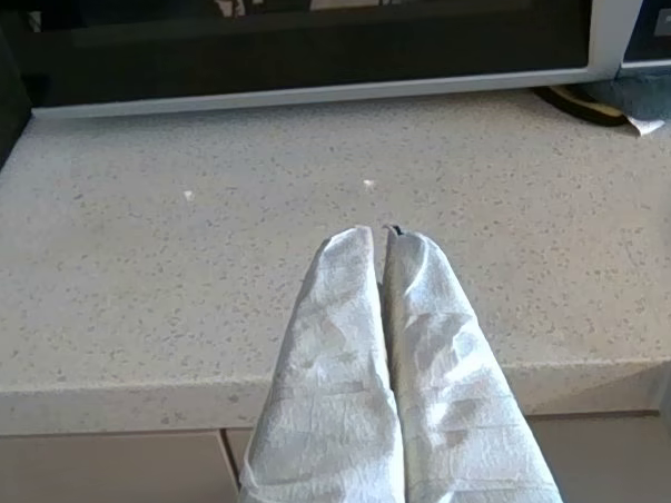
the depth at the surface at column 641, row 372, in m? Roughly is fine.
0.33m.
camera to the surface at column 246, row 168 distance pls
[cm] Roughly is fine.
44cm.
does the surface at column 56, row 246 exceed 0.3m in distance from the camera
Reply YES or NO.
YES.
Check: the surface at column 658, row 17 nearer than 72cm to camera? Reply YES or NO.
YES.
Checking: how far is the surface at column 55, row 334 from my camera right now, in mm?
349mm.
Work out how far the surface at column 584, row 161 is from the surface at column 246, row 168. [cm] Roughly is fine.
20cm.
